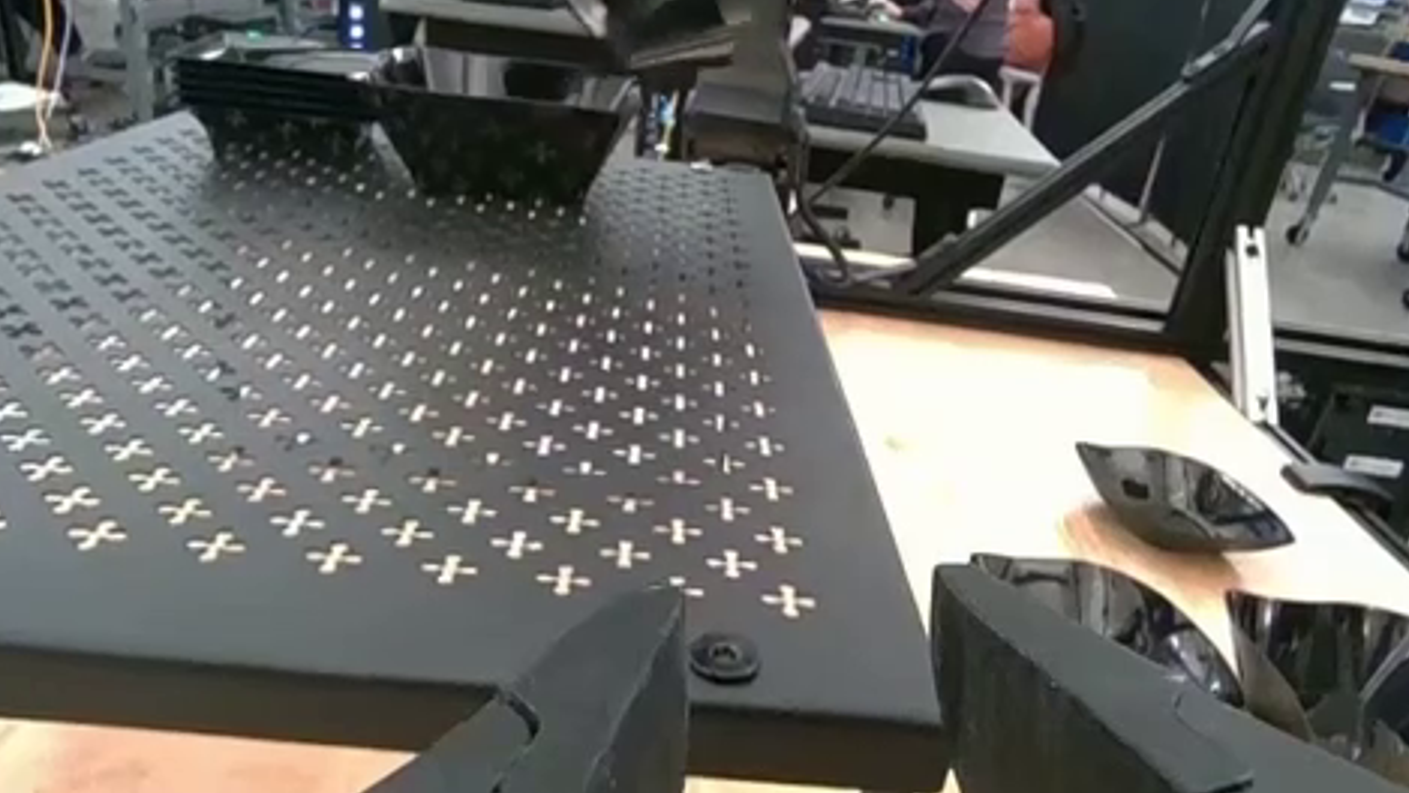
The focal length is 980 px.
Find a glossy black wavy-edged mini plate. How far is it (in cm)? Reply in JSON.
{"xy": [1188, 509], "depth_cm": 49.6}
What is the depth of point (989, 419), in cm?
62.5
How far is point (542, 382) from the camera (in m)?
0.20
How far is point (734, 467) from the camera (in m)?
0.18
